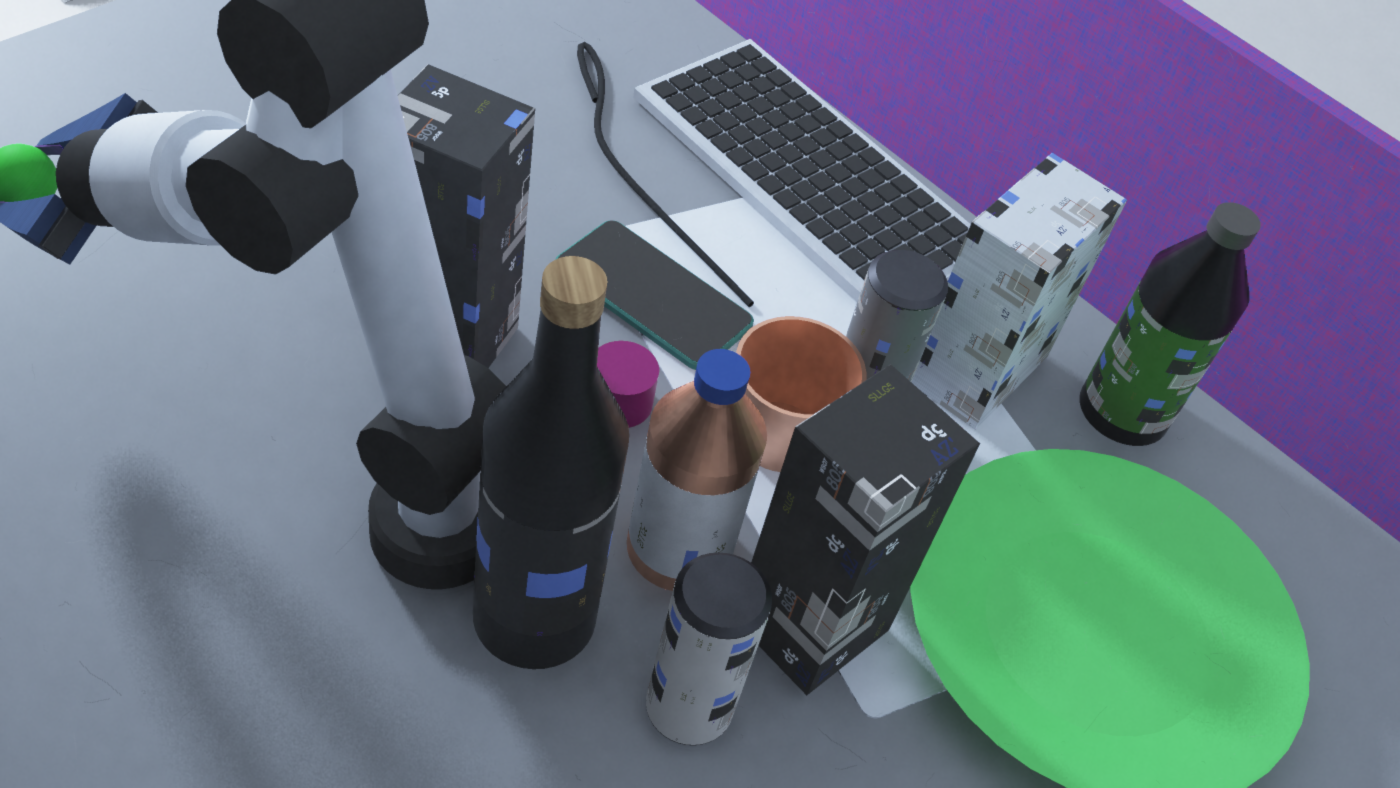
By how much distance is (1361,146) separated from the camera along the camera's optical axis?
117.6 centimetres

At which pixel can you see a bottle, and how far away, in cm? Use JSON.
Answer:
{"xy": [696, 470], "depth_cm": 83.5}

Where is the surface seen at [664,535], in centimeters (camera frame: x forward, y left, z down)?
(89.0, 2.1, 8.6)

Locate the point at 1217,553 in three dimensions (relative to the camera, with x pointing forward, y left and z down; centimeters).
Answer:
(99.3, -35.0, 10.8)

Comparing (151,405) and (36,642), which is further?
(151,405)

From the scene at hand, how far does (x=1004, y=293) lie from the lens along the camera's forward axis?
0.961 meters

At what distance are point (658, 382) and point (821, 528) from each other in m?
0.272

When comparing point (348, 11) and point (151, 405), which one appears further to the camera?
point (151, 405)

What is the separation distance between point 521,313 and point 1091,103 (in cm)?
60.4

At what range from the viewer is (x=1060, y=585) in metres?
0.972

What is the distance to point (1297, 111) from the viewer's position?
120.2cm

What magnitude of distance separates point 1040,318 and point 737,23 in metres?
0.776

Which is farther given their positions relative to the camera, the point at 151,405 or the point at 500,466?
the point at 151,405

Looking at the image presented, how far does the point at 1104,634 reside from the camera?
0.953 meters

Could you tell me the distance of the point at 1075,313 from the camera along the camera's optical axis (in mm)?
1145

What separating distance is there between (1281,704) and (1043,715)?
0.502 ft

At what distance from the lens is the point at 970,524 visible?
3.213 feet

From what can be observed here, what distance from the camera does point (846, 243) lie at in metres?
1.129
